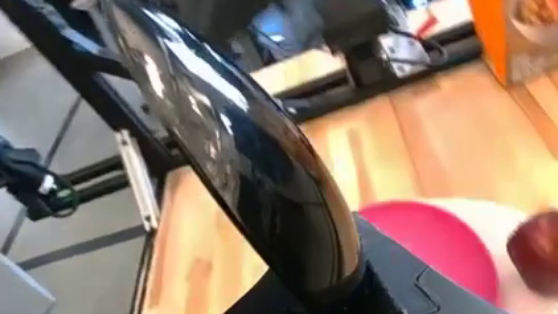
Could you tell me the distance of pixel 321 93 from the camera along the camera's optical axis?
0.672 metres

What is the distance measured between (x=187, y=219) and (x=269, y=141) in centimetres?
56.4

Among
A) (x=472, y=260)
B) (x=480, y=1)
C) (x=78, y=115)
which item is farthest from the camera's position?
(x=78, y=115)

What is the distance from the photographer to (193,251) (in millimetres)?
577

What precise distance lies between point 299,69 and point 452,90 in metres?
0.263

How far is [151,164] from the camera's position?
2.264 ft

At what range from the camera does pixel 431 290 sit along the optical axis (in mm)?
66

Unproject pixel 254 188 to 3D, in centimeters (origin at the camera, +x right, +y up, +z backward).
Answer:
(-0.4, -0.6, -7.8)

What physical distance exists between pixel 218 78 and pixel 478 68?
594 mm

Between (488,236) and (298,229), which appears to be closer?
(298,229)

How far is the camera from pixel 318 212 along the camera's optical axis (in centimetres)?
7.8

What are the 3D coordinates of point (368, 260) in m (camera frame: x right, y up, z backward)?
(0.016, -0.019, -0.079)

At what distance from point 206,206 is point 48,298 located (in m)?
0.368

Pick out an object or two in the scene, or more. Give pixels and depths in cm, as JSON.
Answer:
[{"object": "teal-handled spoon", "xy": [239, 137], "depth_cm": 7.8}, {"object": "metal bowl", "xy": [213, 97], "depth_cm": 7.9}]

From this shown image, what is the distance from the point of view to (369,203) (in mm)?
513

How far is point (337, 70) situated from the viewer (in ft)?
2.230

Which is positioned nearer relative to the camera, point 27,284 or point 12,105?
point 27,284

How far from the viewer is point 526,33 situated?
1.603 feet
